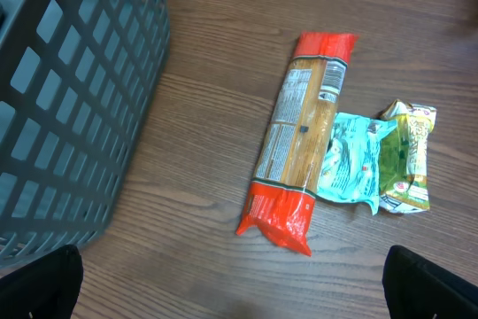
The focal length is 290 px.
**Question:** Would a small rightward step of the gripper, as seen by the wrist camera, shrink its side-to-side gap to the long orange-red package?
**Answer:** yes

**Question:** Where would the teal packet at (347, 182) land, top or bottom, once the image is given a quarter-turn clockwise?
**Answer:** bottom

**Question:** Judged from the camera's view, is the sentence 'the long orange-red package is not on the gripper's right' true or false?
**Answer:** false

